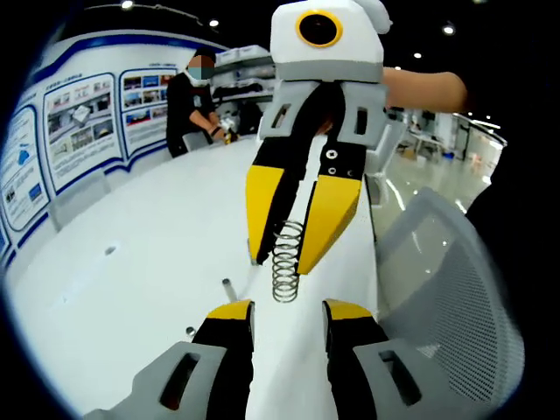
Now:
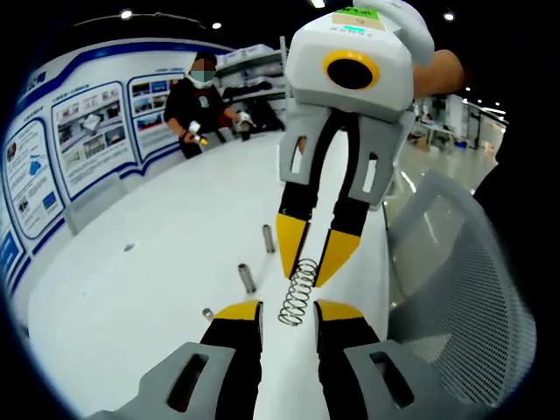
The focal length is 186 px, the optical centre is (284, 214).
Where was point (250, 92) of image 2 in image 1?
[240, 93]
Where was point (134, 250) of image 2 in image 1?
[115, 254]
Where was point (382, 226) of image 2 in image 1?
[370, 237]
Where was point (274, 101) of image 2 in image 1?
[263, 104]
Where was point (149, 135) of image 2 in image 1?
[136, 130]
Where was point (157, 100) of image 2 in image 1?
[148, 95]
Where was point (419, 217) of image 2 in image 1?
[408, 232]
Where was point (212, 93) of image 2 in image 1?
[205, 92]
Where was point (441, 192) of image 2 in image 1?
[431, 209]
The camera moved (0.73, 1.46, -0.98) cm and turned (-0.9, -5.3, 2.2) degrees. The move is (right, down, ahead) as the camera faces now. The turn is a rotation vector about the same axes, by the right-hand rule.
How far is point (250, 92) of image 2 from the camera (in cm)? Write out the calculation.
In image 1: (240, 93)
Lens distortion: too large to triangulate
Depth by eye ≈ 204.6 cm
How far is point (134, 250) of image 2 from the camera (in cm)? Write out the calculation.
In image 1: (115, 254)
Lens distortion: too large to triangulate
Depth by eye ≈ 36.5 cm
